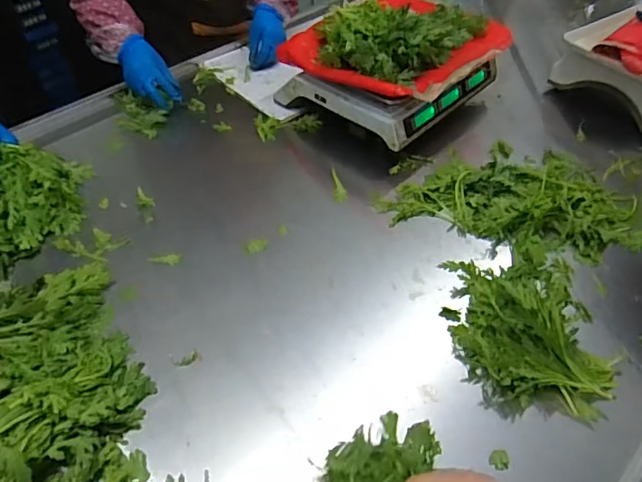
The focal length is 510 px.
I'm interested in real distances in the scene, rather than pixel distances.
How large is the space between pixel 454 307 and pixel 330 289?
0.168 meters

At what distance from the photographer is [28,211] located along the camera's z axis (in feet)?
2.530

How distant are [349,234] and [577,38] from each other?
601mm

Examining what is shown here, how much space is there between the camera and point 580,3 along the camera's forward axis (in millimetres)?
1397

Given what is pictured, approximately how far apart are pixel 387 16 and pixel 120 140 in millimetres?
519

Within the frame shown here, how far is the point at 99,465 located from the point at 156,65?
0.714 m

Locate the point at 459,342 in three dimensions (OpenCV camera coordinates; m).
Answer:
(0.176, 0.129, 0.645)

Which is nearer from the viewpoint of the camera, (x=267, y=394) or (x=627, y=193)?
(x=267, y=394)

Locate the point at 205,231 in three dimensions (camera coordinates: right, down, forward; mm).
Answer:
(-176, -14, 782)

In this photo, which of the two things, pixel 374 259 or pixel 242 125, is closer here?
pixel 374 259

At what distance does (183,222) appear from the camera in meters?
0.795

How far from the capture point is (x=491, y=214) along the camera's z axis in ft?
2.519

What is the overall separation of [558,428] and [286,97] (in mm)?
728

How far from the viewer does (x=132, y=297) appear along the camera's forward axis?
2.309 ft

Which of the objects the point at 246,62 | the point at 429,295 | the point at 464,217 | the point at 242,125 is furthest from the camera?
the point at 246,62

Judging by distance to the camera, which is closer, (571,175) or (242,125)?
(571,175)

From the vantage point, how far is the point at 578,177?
0.838 m

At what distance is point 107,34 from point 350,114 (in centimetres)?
50.6

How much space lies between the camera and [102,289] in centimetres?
70.3

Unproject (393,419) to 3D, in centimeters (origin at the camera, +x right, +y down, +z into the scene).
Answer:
(7.7, 18.9, 53.9)

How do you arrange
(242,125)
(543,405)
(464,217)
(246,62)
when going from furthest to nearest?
(246,62)
(242,125)
(464,217)
(543,405)

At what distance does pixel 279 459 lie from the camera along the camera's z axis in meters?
0.557

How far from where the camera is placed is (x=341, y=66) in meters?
0.880
